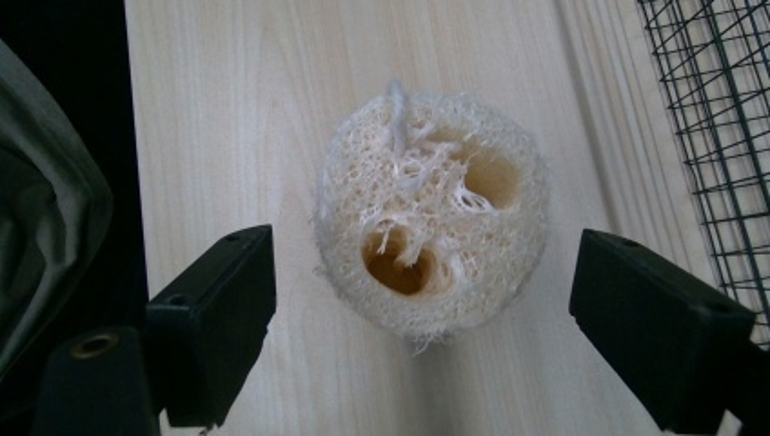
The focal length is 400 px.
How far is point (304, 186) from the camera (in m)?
0.180
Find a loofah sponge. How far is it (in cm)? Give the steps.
Location: (431, 204)
Opposite edges: (374, 320), (481, 105)
Size in the image = √((481 - 374)² + (320 - 105)²) = 240 px
Actual size ≈ 5.8 cm
Depth = focal length · actual size / size in the image = 400 · 5.8 / 240 = 9.7 cm
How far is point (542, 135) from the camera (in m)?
0.178
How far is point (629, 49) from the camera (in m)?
0.182
